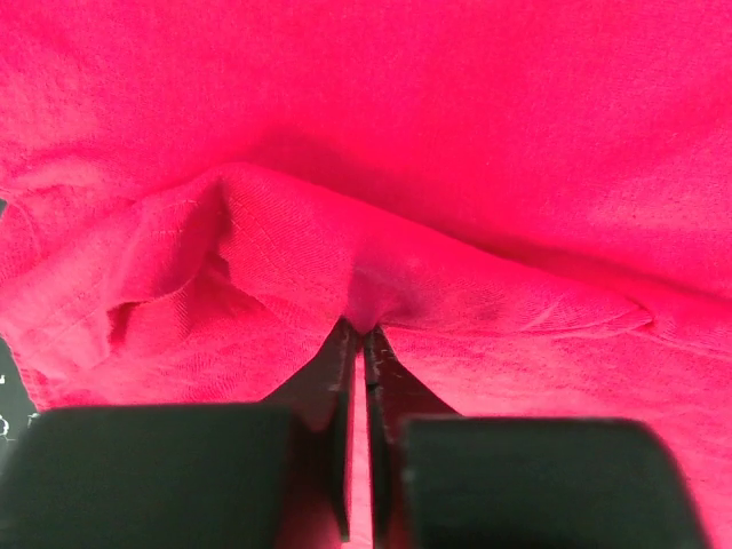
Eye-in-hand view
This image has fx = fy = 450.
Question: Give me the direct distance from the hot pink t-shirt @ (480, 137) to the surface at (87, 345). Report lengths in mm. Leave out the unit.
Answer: 160

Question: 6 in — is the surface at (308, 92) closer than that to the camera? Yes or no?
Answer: Yes.

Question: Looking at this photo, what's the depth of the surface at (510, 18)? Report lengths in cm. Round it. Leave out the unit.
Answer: 10

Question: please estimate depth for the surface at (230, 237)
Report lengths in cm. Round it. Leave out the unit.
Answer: 14

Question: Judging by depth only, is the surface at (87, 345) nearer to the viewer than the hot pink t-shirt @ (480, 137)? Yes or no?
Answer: No.

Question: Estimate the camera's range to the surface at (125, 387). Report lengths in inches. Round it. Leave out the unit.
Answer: 7

